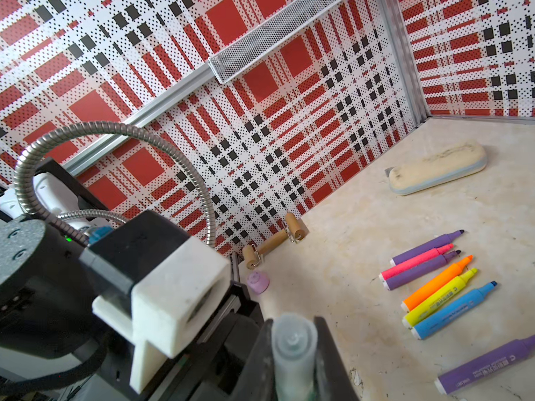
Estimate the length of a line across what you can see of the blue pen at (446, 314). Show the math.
True size ≈ 12.2 cm
Opposite edges: (414, 335), (496, 283)
Apparent size = √((496 − 414)² + (335 − 283)²) = 97 px
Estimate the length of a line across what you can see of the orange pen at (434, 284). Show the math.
True size ≈ 12.4 cm
Opposite edges: (403, 308), (472, 256)
Apparent size = √((472 − 403)² + (308 − 256)²) = 86 px
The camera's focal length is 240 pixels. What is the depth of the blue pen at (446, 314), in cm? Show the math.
Distance from the camera = focal length × true size / apparent size = 240 × 12.2 / 97 = 30.2 cm
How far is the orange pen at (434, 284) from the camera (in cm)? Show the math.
Distance from the camera = focal length × true size / apparent size = 240 × 12.4 / 86 = 34.6 cm
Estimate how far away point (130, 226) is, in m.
0.10
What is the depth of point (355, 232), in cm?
51.9
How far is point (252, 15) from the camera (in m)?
0.56
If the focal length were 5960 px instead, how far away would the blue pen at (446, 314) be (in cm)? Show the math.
Distance from the camera = focal length × true size / apparent size = 5960 × 12.2 / 97 = 749.6 cm
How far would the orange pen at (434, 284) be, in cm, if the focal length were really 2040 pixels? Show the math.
Distance from the camera = focal length × true size / apparent size = 2040 × 12.4 / 86 = 294.1 cm
